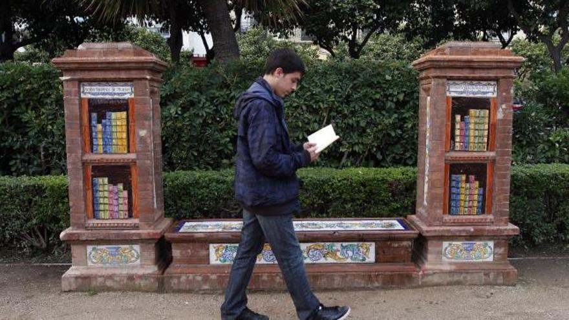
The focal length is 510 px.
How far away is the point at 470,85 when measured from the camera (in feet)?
14.0

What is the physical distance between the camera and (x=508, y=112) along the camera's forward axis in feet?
14.0

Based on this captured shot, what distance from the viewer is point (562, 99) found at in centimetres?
652

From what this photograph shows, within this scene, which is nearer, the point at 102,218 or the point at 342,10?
the point at 102,218

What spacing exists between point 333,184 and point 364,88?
156cm

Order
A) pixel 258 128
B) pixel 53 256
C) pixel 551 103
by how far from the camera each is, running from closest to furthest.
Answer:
pixel 258 128, pixel 53 256, pixel 551 103

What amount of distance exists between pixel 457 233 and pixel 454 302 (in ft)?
1.95

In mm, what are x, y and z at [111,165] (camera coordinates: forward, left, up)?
(4277, 1454, -43)

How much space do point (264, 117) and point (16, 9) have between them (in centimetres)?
1130

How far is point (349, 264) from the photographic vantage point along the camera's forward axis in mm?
4395

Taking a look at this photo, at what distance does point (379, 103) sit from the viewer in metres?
6.17

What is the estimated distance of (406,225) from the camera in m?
4.58

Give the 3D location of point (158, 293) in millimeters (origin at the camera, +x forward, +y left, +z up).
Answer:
(4273, 1056, -1124)

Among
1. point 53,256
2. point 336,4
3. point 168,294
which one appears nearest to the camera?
point 168,294

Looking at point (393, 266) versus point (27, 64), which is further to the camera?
point (27, 64)

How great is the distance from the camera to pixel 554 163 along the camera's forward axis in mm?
5656

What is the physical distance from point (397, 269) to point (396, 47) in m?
23.5

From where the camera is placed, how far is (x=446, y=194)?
4391mm

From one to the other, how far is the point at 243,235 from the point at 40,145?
3660 mm

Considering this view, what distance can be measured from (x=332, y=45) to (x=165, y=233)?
11.3 metres

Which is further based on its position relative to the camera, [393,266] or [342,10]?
[342,10]

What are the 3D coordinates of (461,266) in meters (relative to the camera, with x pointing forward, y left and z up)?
(4.38, -1.52, -0.92)

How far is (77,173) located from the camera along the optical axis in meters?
4.25
